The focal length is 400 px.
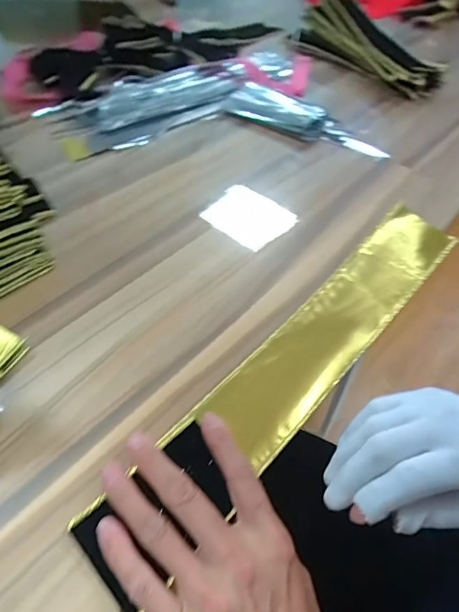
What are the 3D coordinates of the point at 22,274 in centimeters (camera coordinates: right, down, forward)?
(-17.6, -2.7, 34.2)

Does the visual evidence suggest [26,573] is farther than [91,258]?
No

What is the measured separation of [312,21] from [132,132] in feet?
1.750

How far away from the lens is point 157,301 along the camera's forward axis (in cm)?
33.4

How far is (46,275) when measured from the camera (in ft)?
1.162

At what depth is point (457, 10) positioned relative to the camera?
0.894m

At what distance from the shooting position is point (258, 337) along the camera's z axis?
1.058ft

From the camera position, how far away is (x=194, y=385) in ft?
0.949

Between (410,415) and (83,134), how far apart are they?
49.0 centimetres

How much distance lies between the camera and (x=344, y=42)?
73.1cm

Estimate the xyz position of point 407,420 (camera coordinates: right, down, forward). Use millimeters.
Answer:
(112, 72, 252)

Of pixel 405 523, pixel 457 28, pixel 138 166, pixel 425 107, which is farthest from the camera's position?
pixel 457 28

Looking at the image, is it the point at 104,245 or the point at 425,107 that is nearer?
the point at 104,245

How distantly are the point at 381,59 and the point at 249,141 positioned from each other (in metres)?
0.305

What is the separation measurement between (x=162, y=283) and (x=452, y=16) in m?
1.022

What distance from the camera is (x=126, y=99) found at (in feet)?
1.810

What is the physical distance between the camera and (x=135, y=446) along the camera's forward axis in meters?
0.246

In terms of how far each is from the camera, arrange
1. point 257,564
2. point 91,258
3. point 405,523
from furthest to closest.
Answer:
point 91,258 → point 405,523 → point 257,564

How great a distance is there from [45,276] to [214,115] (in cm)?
33.6

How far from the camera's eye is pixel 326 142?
0.518m

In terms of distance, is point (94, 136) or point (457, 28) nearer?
point (94, 136)

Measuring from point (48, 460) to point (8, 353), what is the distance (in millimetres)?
82

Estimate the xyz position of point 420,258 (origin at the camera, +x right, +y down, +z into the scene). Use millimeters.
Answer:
(167, -42, 352)
